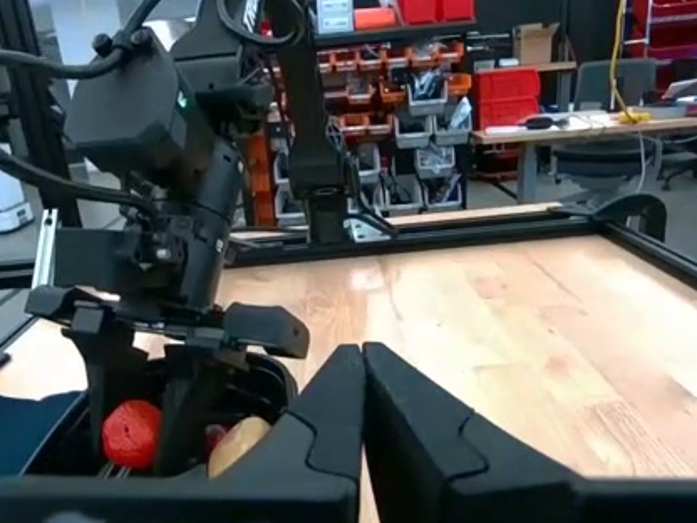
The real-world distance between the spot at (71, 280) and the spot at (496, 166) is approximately 3.47 m.
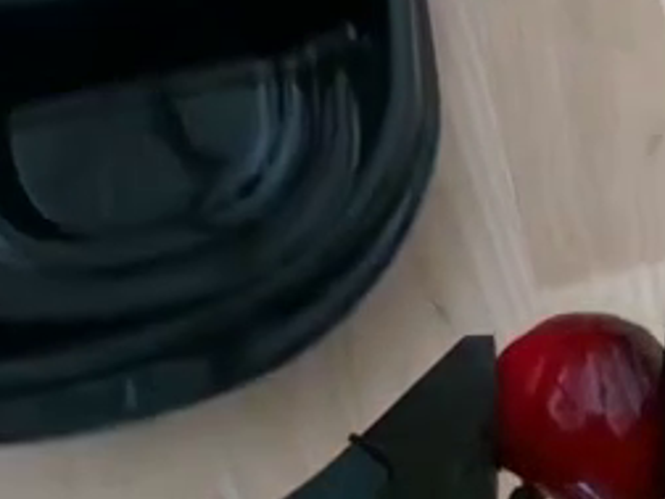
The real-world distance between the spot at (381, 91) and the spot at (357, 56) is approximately 0.04 m.
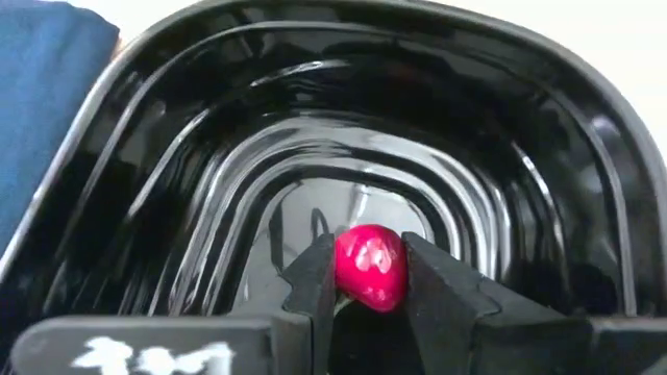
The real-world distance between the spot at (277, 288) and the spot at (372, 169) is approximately 0.07 m.
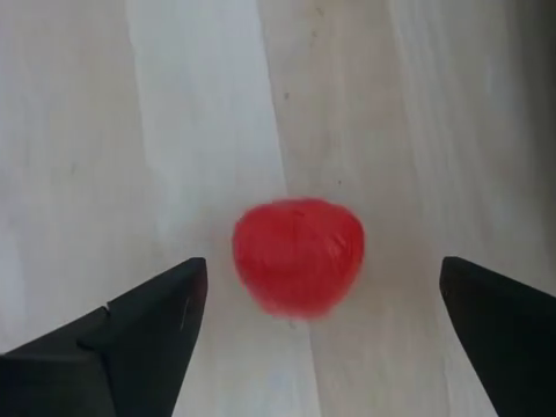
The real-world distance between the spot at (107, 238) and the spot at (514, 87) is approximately 0.16 m.
